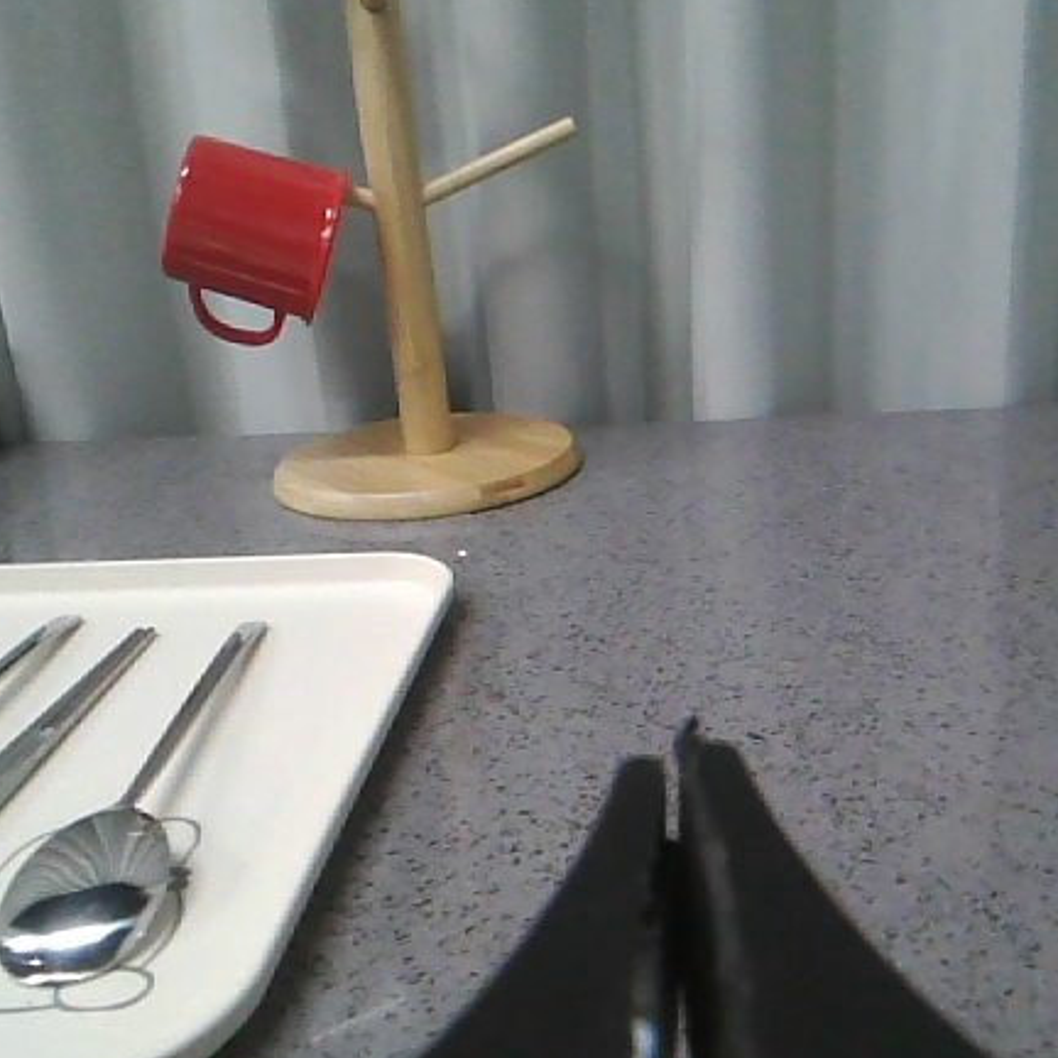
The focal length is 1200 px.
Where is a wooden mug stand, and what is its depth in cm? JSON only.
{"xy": [424, 464], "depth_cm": 58.2}
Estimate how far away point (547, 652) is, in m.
0.41
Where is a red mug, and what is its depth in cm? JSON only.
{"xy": [255, 214], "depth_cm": 51.6}
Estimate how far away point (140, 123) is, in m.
0.66
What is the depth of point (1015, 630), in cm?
40.7
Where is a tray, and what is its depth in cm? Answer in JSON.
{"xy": [255, 797], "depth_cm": 33.1}
